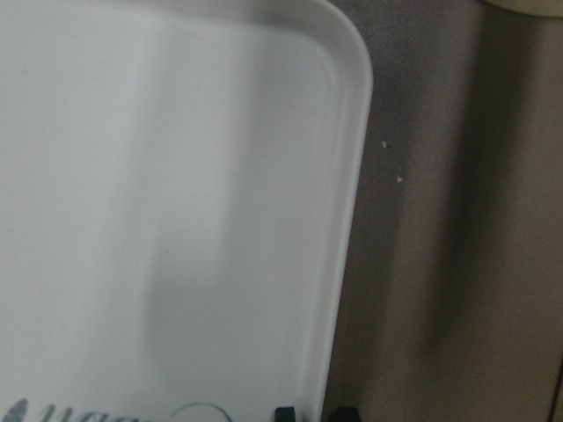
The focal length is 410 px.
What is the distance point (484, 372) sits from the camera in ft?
0.515

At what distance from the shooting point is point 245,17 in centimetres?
16.3

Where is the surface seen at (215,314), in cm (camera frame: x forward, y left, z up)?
(15.7, 2.6, -4.1)

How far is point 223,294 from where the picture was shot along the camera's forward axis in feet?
0.518

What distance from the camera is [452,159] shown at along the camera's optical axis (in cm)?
16.2

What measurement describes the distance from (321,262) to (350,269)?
0.46 inches

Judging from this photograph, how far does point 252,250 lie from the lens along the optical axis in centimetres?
15.9

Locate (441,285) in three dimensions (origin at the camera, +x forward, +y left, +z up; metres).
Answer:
(0.159, -0.062, -0.030)

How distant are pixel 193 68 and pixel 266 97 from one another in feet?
0.103

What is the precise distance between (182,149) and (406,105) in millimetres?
91

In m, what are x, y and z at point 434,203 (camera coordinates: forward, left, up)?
(0.161, -0.060, 0.002)

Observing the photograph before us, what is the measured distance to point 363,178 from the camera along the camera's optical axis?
0.527 feet

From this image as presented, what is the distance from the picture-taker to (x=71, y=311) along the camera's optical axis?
0.514ft

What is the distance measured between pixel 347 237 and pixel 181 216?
0.066 m

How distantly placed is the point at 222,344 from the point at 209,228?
0.045m

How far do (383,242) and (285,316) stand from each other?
1.88 inches

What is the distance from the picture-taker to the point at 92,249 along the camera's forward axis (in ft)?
0.518

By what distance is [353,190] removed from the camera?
0.161 m
